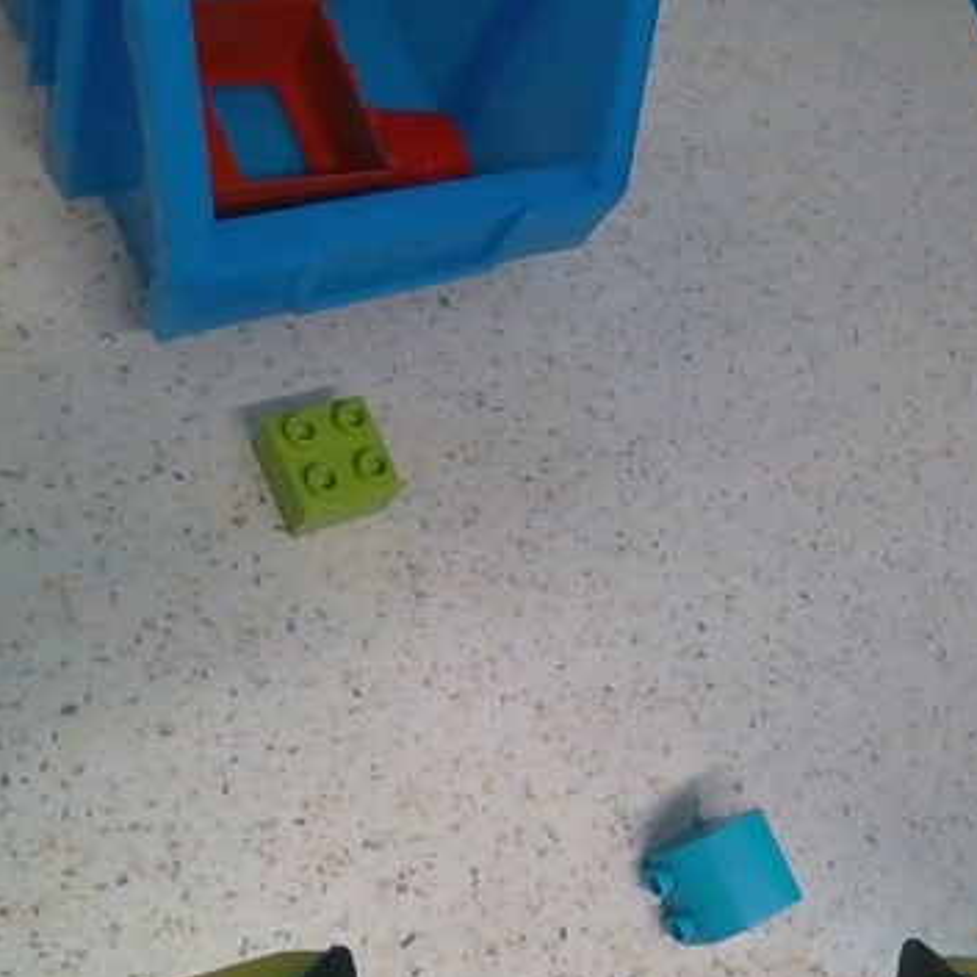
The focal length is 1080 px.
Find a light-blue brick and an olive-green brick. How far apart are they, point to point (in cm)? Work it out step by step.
Light-blue brick: pixel (720, 875), depth ≈ 32.7 cm
Olive-green brick: pixel (330, 463), depth ≈ 31.3 cm
Offset across the image ≈ 16.8 cm
Depth offset = 32.7 - 31.3 = 1.4 cm
Distance = sqrt(offset across the image^2 + depth offset^2) = sqrt(16.8^2 + 1.4^2) = 16.9 cm
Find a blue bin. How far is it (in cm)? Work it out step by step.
Position in the image: (380, 231)
Edge pixels: (48, 146), (635, 146)
Size in pixels = 635 - 48 = 587 px
True size ≈ 16.9 cm
Distance from the camera = focal length * true size / size in pixels = 1080 * 16.9 / 587 = 31.1 cm
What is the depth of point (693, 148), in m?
0.45
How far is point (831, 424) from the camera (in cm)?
44.5
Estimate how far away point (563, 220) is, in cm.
34.4
